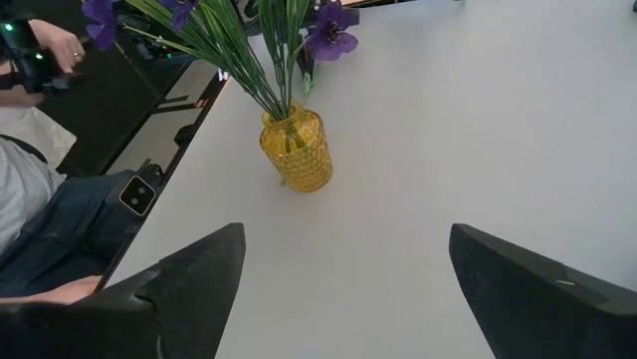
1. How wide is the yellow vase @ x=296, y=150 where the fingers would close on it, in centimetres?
Approximately 6.6 cm.
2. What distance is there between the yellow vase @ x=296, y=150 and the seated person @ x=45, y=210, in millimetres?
Approximately 451 mm.
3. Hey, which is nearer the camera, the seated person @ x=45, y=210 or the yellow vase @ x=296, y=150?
The yellow vase.
